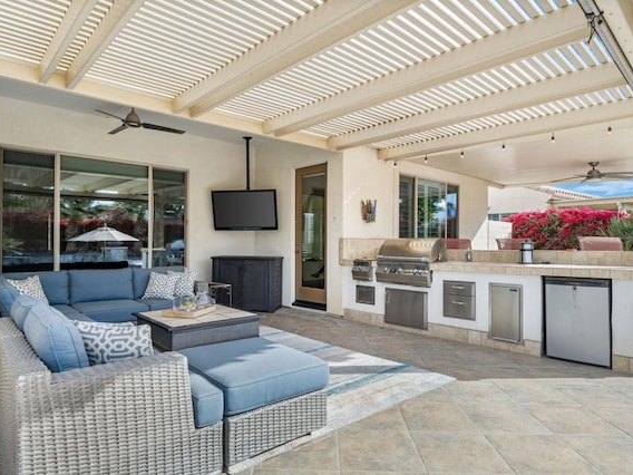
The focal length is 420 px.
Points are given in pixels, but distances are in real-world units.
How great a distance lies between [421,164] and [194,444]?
24.0ft

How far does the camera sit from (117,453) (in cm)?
187

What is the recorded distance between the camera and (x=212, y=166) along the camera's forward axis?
7526 millimetres

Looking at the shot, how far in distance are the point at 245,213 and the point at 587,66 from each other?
5.19 m

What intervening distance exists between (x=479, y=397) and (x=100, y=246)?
218 inches

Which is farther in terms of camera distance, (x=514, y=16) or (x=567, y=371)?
(x=567, y=371)

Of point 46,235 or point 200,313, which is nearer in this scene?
point 200,313

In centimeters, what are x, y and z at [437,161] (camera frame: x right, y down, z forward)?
(234, -148, 809)

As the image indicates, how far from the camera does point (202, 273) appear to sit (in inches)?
292

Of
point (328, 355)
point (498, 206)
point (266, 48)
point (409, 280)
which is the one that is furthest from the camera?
point (498, 206)

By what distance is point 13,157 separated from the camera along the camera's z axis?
5.52 m

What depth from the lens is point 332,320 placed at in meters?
6.32

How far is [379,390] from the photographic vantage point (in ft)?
11.0

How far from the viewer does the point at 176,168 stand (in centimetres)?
707

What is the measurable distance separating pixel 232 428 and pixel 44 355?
985 mm

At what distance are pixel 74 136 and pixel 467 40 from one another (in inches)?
210

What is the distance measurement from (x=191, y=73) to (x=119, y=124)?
2727 millimetres

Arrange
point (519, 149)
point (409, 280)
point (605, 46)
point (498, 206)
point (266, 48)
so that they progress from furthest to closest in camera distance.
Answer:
point (498, 206) → point (519, 149) → point (409, 280) → point (266, 48) → point (605, 46)

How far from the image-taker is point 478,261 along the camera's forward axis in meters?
5.65

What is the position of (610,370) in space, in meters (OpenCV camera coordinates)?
(2.78, 1.26, 3.97)

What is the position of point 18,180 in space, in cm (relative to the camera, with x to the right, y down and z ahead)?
(-396, -76, 555)

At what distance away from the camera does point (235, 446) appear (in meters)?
2.24

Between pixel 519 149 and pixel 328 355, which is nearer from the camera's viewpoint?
pixel 328 355
